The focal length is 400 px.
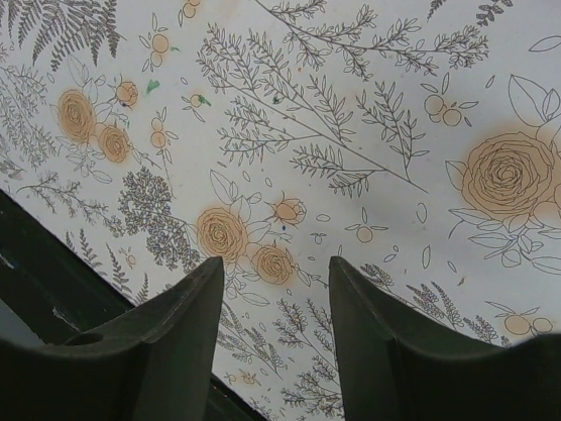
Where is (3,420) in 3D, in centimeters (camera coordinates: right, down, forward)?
(-2.6, 2.0, 3.7)

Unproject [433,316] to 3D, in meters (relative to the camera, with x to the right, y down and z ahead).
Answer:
(0.085, 0.059, 0.219)

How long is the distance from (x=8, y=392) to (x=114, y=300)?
324 mm

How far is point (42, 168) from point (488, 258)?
0.34 m

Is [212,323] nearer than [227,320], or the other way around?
[212,323]

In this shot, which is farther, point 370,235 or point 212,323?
point 370,235

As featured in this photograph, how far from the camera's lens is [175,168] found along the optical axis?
0.886 ft

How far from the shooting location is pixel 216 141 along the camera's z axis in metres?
0.25

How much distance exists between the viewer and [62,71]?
293 millimetres

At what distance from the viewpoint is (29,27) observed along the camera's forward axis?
29.6 cm

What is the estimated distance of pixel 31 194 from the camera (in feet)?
1.14

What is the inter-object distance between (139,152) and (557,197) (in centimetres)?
25.0

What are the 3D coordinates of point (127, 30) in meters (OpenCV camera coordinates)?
(-0.100, -0.118, 0.258)

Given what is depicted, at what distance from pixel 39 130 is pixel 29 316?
0.656ft

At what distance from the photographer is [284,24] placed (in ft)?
0.70

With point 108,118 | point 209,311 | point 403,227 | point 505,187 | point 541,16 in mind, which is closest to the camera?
point 209,311

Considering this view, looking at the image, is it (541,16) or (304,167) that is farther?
(304,167)

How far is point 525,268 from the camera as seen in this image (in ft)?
0.63

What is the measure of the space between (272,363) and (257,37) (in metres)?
0.21

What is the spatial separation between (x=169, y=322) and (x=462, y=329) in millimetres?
183

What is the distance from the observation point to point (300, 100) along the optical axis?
221mm

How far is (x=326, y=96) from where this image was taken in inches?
8.42

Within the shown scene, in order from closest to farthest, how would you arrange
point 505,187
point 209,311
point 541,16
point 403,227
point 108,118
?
point 209,311 → point 541,16 → point 505,187 → point 403,227 → point 108,118
